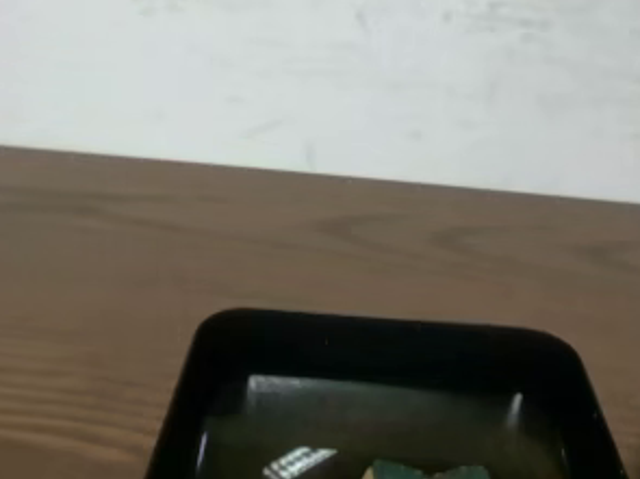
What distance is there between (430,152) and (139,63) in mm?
247

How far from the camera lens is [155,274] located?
1.504 feet

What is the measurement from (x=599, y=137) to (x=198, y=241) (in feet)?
1.099

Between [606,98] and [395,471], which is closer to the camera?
[395,471]

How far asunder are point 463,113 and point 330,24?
0.127 metres

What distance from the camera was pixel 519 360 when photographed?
349mm

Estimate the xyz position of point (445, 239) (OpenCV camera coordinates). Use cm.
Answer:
(9.4, 0.0, 52.3)

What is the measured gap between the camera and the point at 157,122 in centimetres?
60.6

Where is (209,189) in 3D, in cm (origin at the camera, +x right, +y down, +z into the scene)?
(-8.7, -3.9, 57.4)

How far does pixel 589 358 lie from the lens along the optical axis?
399 mm

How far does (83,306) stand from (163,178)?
0.191 m

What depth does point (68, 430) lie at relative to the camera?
331mm

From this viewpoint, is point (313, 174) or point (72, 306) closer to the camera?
point (72, 306)

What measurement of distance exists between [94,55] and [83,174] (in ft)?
0.314

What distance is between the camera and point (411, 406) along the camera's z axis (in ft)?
1.142

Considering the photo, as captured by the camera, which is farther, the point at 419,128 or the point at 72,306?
the point at 419,128

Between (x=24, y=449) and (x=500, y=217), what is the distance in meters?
0.383

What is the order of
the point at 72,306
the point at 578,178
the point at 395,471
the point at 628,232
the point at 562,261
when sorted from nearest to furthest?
the point at 395,471 → the point at 72,306 → the point at 562,261 → the point at 628,232 → the point at 578,178

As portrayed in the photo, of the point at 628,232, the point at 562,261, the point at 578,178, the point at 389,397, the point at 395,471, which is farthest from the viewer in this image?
the point at 578,178

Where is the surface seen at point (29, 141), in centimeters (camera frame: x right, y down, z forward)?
(-25.0, -8.3, 62.7)

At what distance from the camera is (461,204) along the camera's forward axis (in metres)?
0.575

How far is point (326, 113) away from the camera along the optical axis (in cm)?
58.7

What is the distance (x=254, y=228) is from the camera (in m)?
0.521
